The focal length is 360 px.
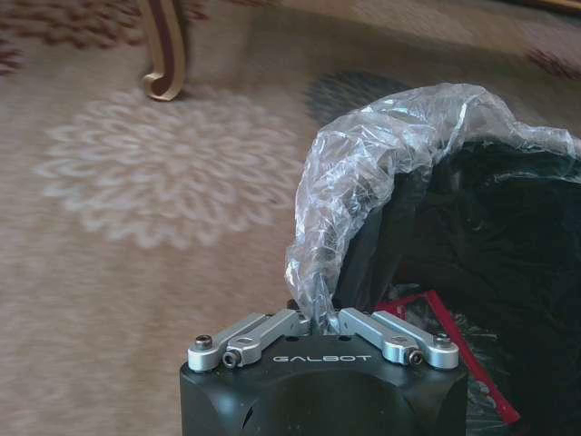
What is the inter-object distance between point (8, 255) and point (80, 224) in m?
0.09

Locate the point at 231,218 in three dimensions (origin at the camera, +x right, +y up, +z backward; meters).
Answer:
(-0.099, 0.008, -0.581)

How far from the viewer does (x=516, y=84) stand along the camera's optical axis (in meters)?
1.12

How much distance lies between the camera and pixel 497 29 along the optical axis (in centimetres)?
141.3

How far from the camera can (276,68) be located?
0.91 m

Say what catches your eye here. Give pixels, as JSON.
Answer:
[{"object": "trash bin", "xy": [508, 272]}]

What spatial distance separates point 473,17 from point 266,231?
1.45 metres

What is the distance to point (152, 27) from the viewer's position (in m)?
0.63

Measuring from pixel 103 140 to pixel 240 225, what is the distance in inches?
12.07

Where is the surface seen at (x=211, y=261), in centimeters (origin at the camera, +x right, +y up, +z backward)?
(-12.0, -5.5, -52.6)

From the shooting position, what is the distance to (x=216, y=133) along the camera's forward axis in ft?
2.32

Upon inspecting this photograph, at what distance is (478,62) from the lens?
1.17m

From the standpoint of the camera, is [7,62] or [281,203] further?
[7,62]

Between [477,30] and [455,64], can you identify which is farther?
[477,30]

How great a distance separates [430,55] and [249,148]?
78.3 centimetres

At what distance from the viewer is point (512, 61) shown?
122.6cm

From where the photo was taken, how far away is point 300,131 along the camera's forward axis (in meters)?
0.76
